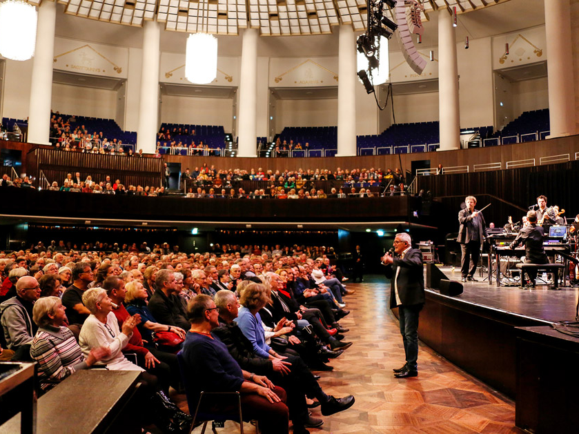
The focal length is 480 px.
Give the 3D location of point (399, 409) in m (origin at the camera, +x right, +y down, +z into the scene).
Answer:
(0.87, 1.53, 3.79)

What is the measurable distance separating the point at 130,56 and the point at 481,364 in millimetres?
23842

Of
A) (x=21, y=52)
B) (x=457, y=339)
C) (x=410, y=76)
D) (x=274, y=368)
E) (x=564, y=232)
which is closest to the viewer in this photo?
(x=274, y=368)

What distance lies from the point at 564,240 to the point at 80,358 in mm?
7372

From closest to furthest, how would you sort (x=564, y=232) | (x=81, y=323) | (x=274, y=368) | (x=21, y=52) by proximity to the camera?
(x=274, y=368)
(x=81, y=323)
(x=564, y=232)
(x=21, y=52)

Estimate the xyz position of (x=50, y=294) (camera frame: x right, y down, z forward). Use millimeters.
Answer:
(-1902, 619, 3818)

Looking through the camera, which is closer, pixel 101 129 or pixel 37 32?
pixel 37 32

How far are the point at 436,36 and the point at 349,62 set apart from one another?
4.41 metres

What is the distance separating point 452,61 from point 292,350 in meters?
18.8

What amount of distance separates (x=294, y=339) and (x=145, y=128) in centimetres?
1889

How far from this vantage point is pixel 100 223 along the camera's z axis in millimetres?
17953

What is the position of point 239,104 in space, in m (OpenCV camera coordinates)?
(-2.33, -5.28, 22.45)

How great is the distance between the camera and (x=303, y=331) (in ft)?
16.3

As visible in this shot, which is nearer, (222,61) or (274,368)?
(274,368)

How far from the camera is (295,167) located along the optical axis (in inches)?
853

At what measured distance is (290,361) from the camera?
354cm

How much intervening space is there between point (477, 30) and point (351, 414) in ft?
72.8

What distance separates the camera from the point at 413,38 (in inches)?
866

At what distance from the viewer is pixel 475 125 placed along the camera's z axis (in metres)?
22.2

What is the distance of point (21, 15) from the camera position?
15.3m

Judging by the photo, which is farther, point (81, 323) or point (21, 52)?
point (21, 52)

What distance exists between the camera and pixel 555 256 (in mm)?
8123

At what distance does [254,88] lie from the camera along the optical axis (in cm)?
2243
